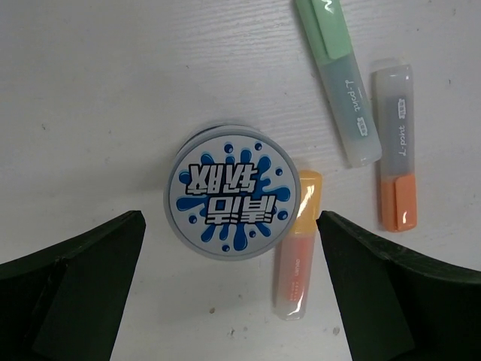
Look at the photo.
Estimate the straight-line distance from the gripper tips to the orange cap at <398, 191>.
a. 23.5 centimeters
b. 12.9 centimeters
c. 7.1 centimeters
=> b
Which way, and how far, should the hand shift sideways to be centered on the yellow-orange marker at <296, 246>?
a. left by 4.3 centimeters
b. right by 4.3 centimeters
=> b
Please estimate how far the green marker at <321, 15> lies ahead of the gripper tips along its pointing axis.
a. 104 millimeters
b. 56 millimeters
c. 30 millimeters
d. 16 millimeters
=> a
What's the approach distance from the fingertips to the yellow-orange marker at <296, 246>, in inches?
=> 0.5 inches
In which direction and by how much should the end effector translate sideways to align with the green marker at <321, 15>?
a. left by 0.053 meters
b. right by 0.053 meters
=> b
